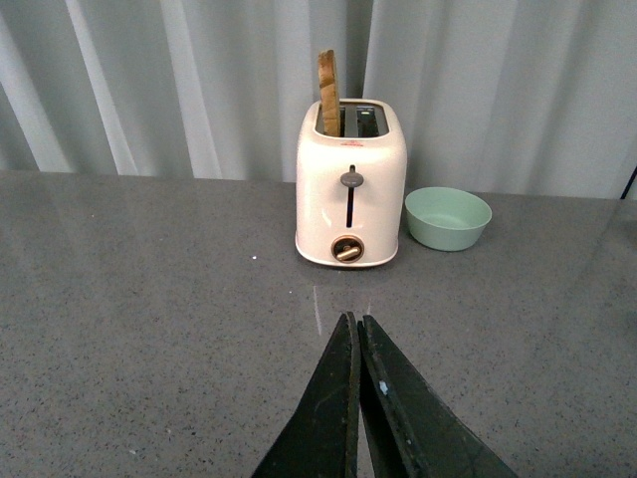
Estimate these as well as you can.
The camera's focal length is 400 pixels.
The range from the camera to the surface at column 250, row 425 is 33.4 cm.
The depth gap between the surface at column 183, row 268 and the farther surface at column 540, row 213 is 13.6 cm.
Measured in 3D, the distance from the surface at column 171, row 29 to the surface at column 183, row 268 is 36.1 cm.
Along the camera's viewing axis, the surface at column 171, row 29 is 58.7 cm out.
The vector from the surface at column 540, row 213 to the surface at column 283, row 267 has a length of 44.3 cm.
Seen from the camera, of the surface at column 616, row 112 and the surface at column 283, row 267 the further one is the surface at column 616, row 112.
